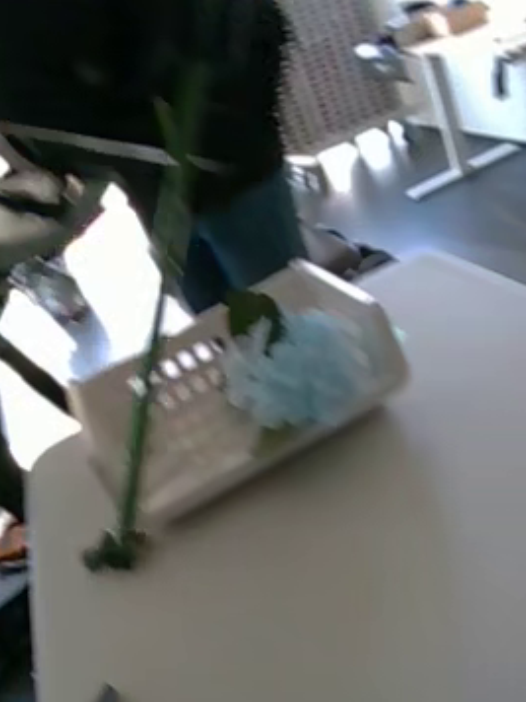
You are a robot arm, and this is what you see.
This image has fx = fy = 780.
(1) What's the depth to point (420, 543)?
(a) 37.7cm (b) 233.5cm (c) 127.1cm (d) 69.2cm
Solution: d
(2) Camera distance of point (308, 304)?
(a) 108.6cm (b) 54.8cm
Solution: a
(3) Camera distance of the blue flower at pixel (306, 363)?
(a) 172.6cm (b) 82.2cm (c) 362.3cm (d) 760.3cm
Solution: b
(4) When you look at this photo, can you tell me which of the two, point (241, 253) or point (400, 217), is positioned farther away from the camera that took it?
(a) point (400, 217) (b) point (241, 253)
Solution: a
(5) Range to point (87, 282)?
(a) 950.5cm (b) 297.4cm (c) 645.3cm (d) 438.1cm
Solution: d
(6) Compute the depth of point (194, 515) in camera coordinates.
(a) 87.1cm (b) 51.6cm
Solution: a
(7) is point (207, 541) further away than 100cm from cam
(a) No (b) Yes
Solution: a
